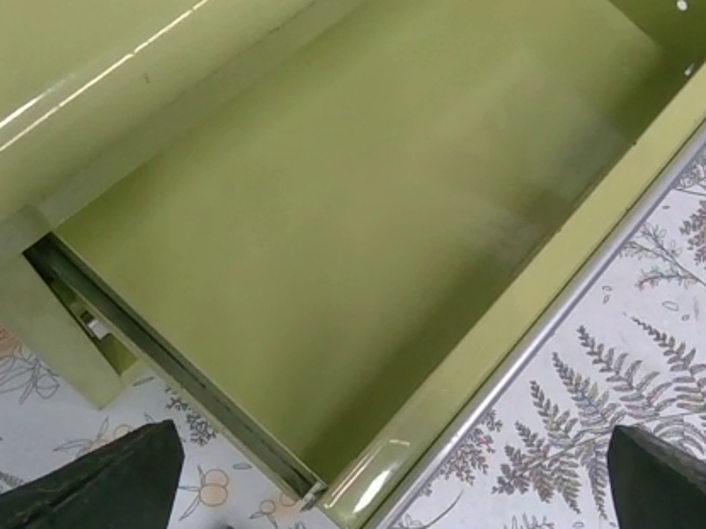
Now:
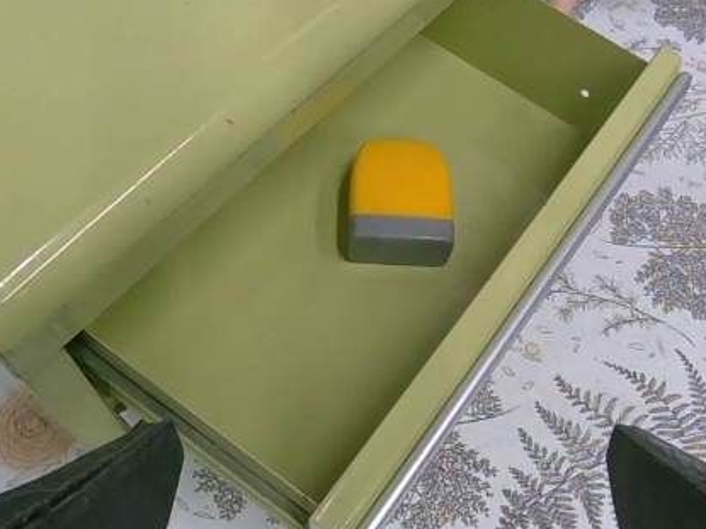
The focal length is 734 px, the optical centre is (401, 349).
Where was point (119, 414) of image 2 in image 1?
[87, 324]
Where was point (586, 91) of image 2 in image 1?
[683, 2]
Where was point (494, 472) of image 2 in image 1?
[498, 426]
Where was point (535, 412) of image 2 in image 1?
[551, 365]
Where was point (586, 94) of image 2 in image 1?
[682, 6]
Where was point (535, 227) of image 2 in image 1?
[616, 172]
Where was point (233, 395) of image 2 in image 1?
[225, 320]
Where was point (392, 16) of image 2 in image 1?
out of view
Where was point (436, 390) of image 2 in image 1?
[477, 362]
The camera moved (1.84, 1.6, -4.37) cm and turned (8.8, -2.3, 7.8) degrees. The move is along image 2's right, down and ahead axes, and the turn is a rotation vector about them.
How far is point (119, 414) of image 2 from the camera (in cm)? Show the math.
In image 1: (87, 324)
Lens distortion: small
Corrected for the turn = (87, 324) rotated by (-8.8, 2.3, -7.8) degrees = (125, 477)
Shift in y = 477 - 414 = 63 px
Pixels from centre = 477 - 349 = 128 px
Depth = (focal length * move down - pixels from centre * move ahead) / shift = (734 * 1.6 - 128 * (-4.37)) / 63 = (1174.4 - (-559.36)) / 63 = 1733.76 / 63 = 27.5 cm
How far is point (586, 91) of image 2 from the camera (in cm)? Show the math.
In image 1: (683, 2)
Lens distortion: small
Corrected for the turn = (683, 2) rotated by (-8.8, 2.3, -7.8) degrees = (658, 93)
Shift in x = 658 - 586 = 72 px
Pixels from centre = 658 - 401 = 257 px
Depth = (focal length * move right - pixels from centre * move ahead) / shift = (734 * 1.84 - 257 * (-4.37)) / 72 = (1350.56 - (-1123.09)) / 72 = 2473.65 / 72 = 34.4 cm
